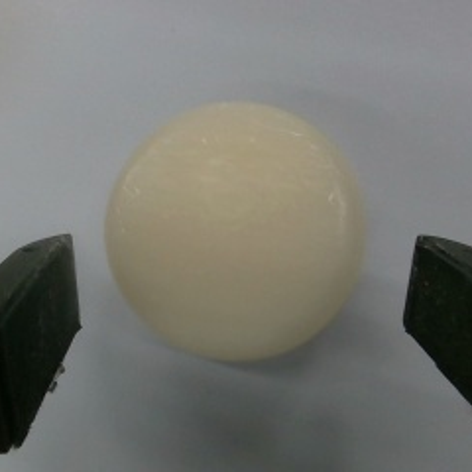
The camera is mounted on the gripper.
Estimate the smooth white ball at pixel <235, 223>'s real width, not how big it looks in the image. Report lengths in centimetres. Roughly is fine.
About 6 centimetres, judging by the image.

